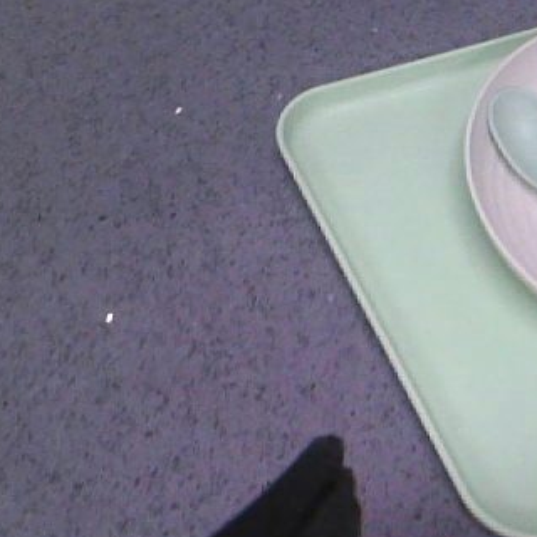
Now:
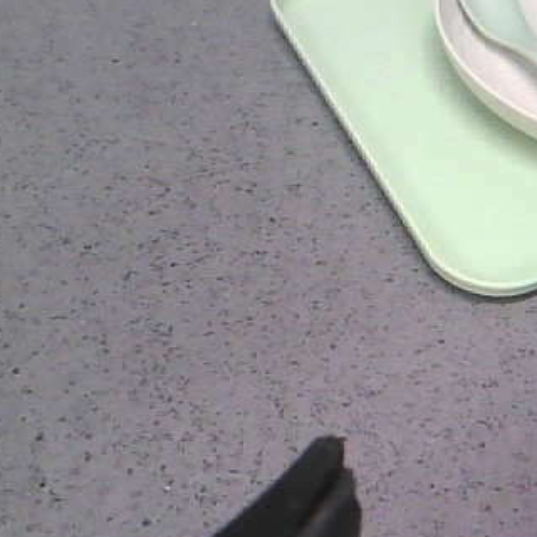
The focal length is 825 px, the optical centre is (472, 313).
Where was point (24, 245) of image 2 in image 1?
[4, 491]
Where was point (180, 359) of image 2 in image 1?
out of view
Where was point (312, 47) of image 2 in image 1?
[325, 192]
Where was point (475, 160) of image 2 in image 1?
[511, 344]
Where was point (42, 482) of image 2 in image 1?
out of view
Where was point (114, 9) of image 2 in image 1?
[100, 143]
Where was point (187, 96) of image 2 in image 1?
[184, 265]
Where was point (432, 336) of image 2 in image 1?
out of view
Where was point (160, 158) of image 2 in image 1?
[155, 356]
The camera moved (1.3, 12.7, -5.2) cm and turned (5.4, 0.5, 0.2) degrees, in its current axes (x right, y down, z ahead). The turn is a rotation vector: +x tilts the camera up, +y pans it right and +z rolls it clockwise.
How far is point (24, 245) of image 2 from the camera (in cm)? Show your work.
Same point in image 1: (4, 491)
Lens distortion: too large to triangulate
Depth by eye ≈ 35.9 cm
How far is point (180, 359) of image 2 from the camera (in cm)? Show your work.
Same point in image 1: out of view, so can't triangulate
Depth by eye ≈ 33.1 cm
